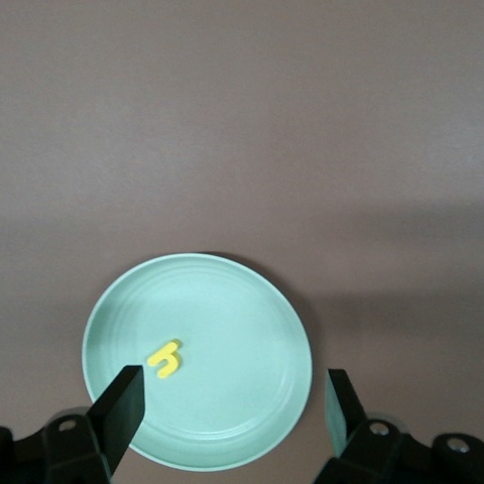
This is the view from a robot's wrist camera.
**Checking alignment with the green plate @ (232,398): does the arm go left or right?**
left

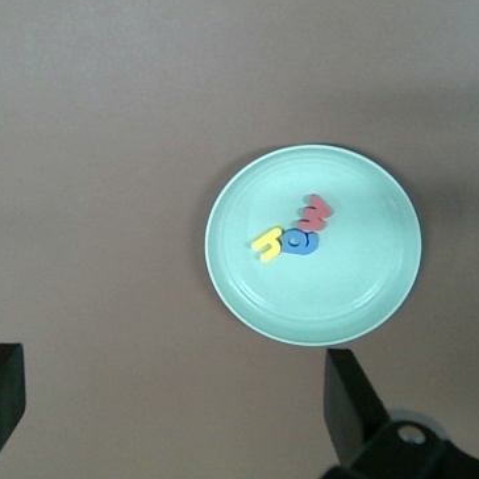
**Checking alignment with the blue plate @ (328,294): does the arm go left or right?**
right

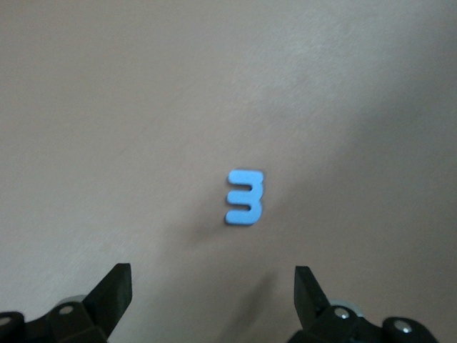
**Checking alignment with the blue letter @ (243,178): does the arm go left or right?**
right

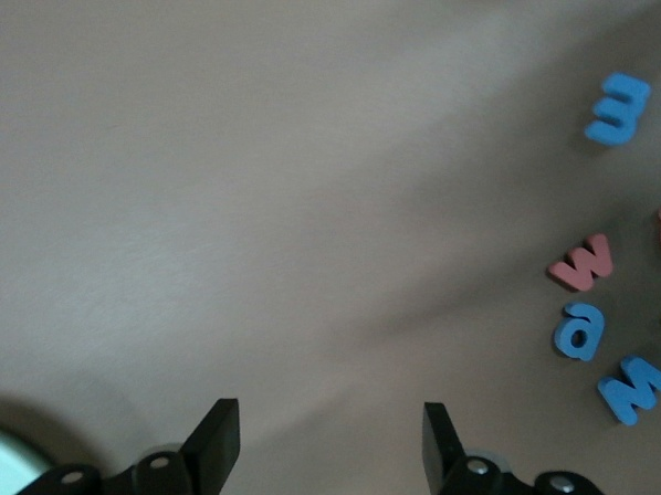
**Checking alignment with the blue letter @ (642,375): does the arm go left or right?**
right

